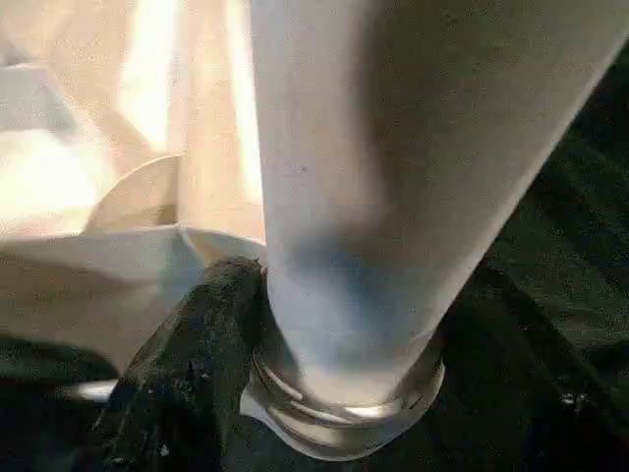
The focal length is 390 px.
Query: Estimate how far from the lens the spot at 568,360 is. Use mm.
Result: 63 millimeters.
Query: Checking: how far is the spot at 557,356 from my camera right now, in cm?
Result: 6.4 centimeters.
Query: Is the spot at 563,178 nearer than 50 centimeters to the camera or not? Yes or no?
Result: Yes.
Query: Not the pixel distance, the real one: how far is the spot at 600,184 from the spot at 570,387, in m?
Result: 0.207 meters.
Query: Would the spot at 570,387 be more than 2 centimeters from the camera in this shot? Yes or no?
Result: Yes.
